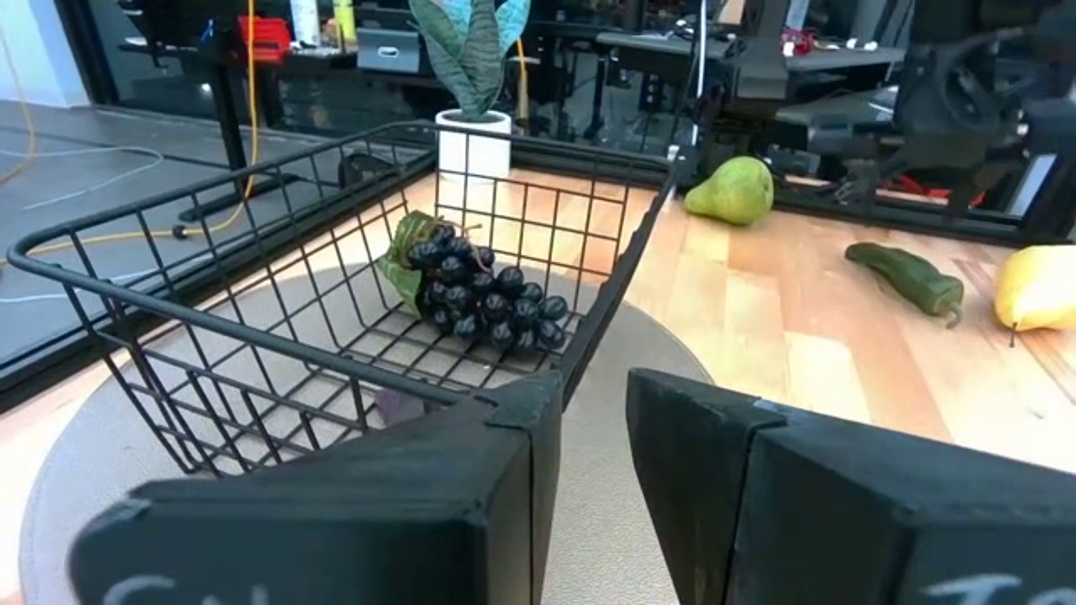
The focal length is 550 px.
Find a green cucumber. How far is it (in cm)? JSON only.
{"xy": [932, 288], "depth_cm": 49.0}
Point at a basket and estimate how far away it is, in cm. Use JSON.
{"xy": [320, 362], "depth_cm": 17.6}
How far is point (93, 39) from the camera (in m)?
3.49
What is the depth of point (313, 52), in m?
2.38
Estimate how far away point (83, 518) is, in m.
0.26
